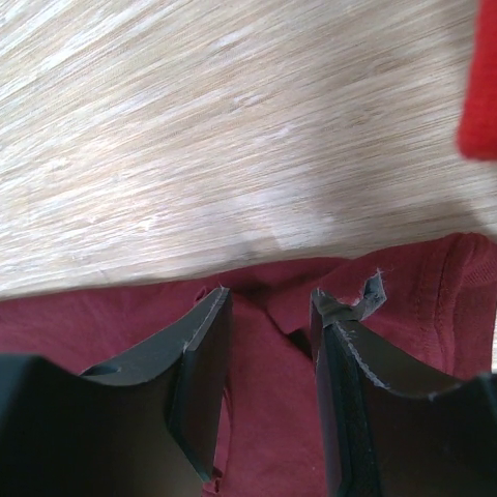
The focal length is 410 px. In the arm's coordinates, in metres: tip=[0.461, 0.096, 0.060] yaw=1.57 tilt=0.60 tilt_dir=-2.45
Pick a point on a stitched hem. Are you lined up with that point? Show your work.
Stitched hem: pixel (458, 285)
Spot straight below the gripper: (303, 257)
Offset right in the picture ≈ 0.062 m
Offset up in the picture ≈ 0.013 m (measured parallel to the ground, though from here the point appears below the landing spot)
Picture right, in the arm's axes = (cos(yaw), sin(yaw)) = (cos(1.57), sin(1.57)) = (0.001, 1.000)
Picture up, in the arm's axes = (-sin(yaw), cos(yaw)) = (-1.000, 0.001)
Move = offset right × picture right + offset up × picture up = 0.062 × (0.001, 1.000) + 0.013 × (-1.000, 0.001) = (-0.013, 0.062) m
Goal = tip + move = (0.461, 0.096) + (-0.013, 0.062) = (0.448, 0.158) m
Length of the move = √((-0.013)² + 0.062²) = 0.063 m
Lined up (within 0.02 m)? 0.063 ≥ 0.02, so no
